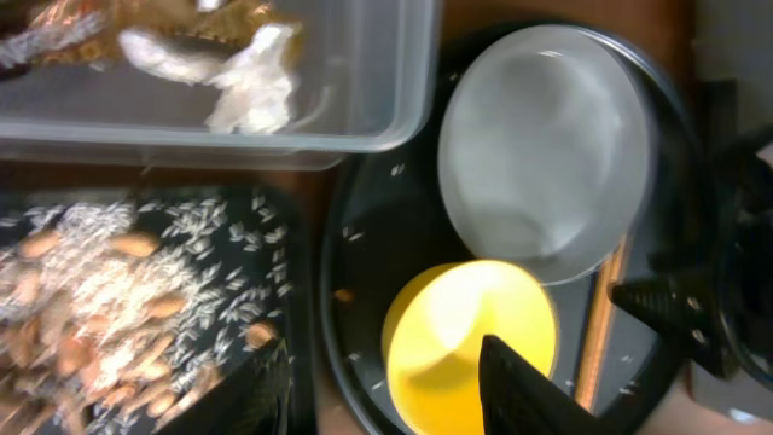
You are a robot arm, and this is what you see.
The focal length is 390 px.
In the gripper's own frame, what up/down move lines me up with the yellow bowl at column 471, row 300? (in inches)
down by 4.3 inches
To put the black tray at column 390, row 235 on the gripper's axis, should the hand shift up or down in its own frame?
down
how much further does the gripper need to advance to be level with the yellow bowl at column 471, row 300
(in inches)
6.4 inches
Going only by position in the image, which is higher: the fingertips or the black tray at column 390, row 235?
the black tray at column 390, row 235
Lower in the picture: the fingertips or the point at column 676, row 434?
the point at column 676, row 434
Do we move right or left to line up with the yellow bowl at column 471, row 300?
right
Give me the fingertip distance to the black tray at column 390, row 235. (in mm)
177 millimetres
